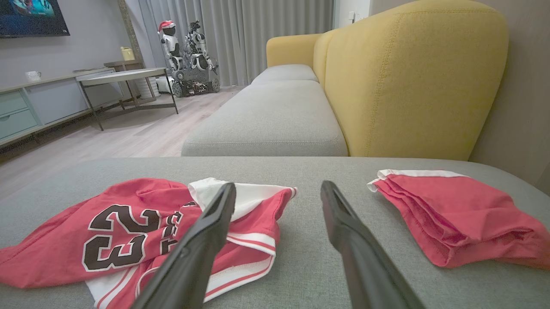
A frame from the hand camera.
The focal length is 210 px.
depth reading for the yellow backrest at (412,77): 475 millimeters.
distance from the yellow backrest at (412,77) to the spot at (124,18): 3731 millimeters.
camera depth of the spot at (408,161): 457 millimeters.
the spot at (147,104)–the spot at (482,249) distance: 3434 millimeters.
farther from lens, the spot at (482,249) or the spot at (147,104): The spot at (147,104).
the spot at (277,114) distance to camera: 786 millimeters.
